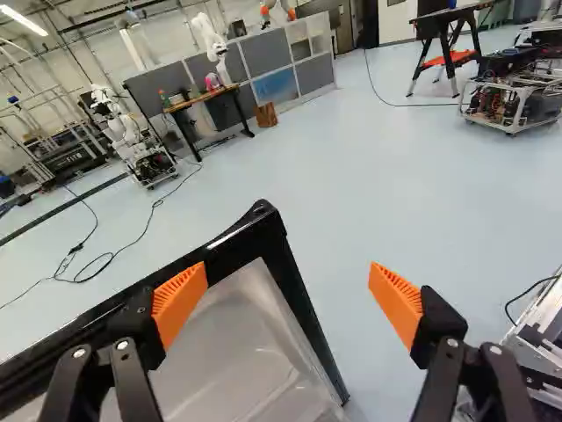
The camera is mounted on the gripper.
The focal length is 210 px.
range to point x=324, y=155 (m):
2.17
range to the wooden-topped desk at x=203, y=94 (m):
2.88
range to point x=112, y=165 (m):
4.28
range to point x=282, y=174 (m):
2.08
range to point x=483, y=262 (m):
0.95
